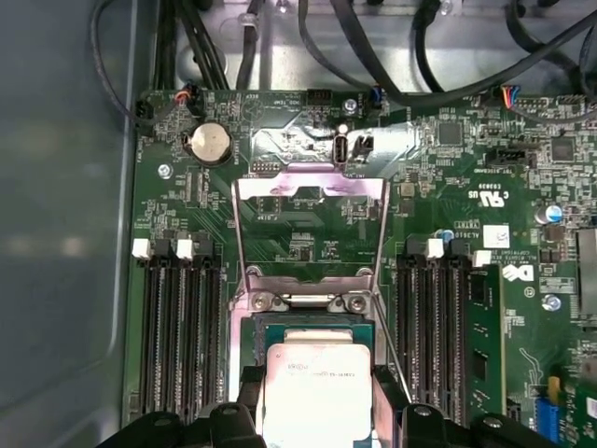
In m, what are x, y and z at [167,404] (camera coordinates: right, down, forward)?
(-0.063, 0.086, 0.178)

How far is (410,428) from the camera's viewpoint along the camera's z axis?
9.8 cm

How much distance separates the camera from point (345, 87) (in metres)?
0.205

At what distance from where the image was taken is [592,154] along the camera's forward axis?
0.189 m

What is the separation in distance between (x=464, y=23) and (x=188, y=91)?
0.523 ft

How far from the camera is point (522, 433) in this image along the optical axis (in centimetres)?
9.5

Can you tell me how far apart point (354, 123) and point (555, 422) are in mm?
170

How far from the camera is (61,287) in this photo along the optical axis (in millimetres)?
137

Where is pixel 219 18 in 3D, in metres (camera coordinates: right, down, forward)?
(-0.045, -0.123, 0.216)

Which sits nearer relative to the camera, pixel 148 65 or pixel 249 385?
pixel 249 385

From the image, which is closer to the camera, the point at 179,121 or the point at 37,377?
the point at 37,377

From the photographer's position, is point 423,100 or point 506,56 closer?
point 423,100

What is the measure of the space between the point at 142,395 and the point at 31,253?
3.68 inches

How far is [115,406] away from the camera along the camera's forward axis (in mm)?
177

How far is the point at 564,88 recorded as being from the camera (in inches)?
8.02

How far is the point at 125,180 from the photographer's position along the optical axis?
7.27 inches

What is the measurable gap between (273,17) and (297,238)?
5.11 inches
